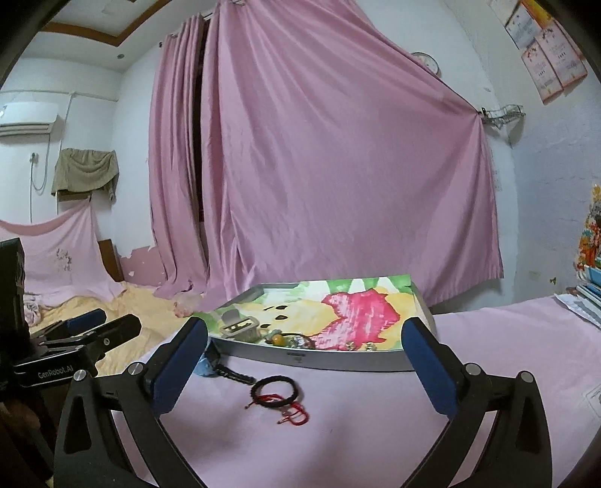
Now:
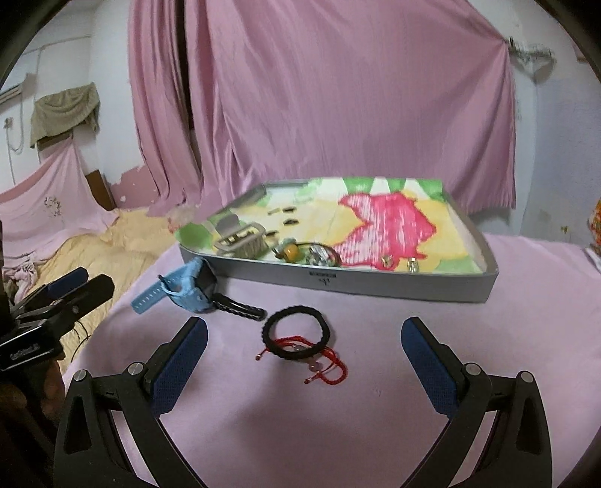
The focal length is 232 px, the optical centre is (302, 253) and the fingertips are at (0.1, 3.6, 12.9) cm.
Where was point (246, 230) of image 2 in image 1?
[245, 322]
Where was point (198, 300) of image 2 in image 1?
[206, 366]
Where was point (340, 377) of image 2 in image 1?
[303, 420]
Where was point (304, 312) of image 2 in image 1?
[283, 380]
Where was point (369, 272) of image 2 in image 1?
[334, 352]
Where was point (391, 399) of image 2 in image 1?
[339, 436]
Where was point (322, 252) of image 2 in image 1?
[301, 340]
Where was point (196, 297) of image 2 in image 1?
[205, 364]
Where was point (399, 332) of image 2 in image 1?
[353, 394]
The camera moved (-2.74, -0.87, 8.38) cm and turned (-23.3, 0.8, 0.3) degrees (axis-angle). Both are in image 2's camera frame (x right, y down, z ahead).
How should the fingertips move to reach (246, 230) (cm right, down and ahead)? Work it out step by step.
In image 1: (245, 322)
Lens distortion: small
Corrected for the turn = (245, 322) rotated by (23.3, -0.8, -0.3) degrees = (244, 226)
Disparity in y = 226 - 230 = -4 px, too small to triangulate
Estimated depth: about 29.3 cm
Right of the camera = (x - centre x) * depth / focal length = (246 - 302) * 29.3 / 232 = -7.1 cm
Down from the camera = (y - centre y) * depth / focal length = (230 - 253) * 29.3 / 232 = -2.9 cm
Offset = (right, down, depth) - fingertips = (-7.1, -2.9, 29.3) - (0.1, 3.6, 12.9) = (-7.2, -6.5, 16.4) cm
Would closing now pinch that exact spot? no
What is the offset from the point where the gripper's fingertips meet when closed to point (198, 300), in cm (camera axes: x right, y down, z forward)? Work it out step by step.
In image 1: (206, 366)
Lens distortion: too large to triangulate
Estimated depth: about 19.3 cm
Right of the camera: about -9.4 cm
Down from the camera: about 4.3 cm
Offset = (right, down, depth) - fingertips = (-9.4, 4.3, 19.3) - (0.1, 3.6, 12.9) = (-9.5, 0.7, 6.4) cm
Would closing now pinch that exact spot? no
